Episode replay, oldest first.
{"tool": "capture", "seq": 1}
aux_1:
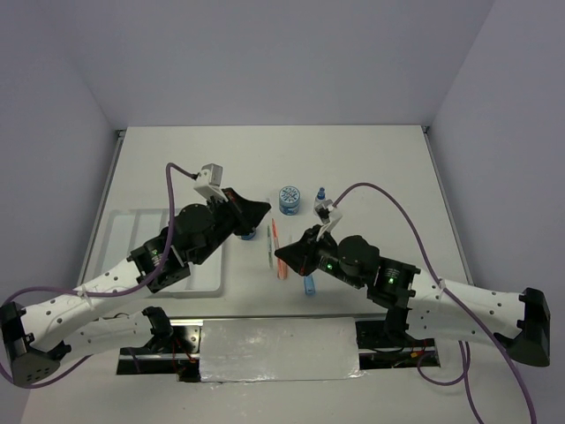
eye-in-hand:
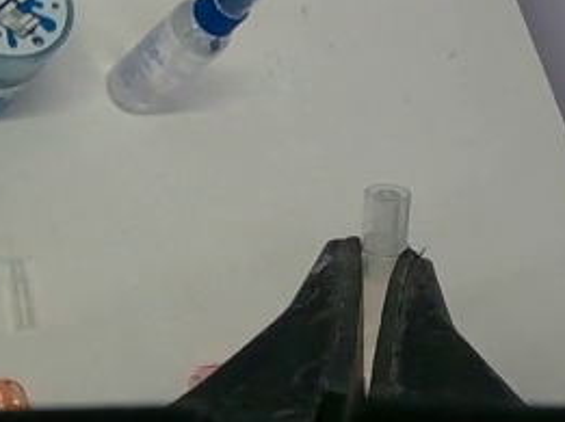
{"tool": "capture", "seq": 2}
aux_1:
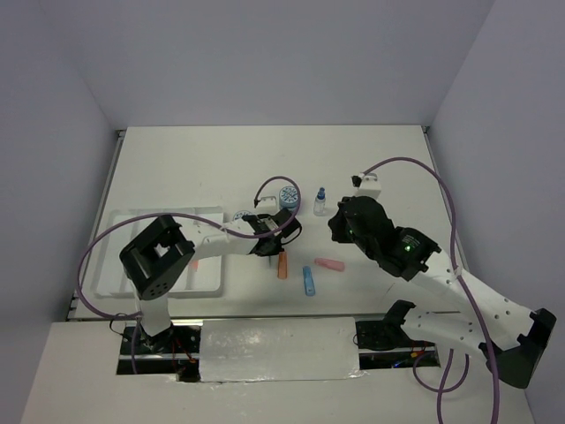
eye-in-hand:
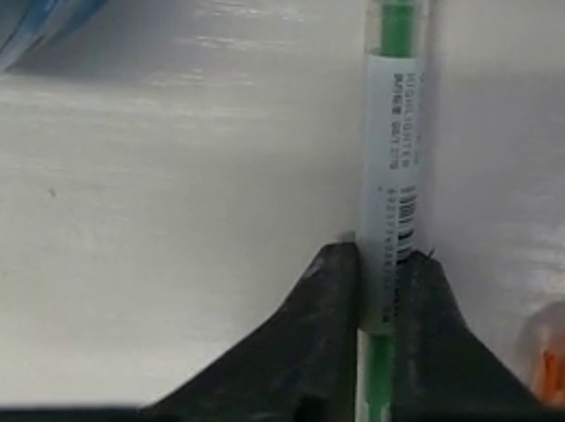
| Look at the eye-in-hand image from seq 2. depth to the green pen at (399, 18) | 0.133 m |
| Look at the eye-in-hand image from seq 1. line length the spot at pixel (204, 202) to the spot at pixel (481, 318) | 0.226 m |
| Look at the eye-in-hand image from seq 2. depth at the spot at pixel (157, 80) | 0.143 m |
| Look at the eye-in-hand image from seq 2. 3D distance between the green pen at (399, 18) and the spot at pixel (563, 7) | 0.027 m |
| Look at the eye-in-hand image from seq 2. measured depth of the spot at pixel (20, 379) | 0.165 m |
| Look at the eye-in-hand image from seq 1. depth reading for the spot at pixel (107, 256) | 0.452 m |
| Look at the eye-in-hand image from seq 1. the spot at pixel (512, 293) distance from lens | 0.625 m |
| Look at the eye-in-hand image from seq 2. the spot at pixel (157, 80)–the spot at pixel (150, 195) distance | 0.020 m |
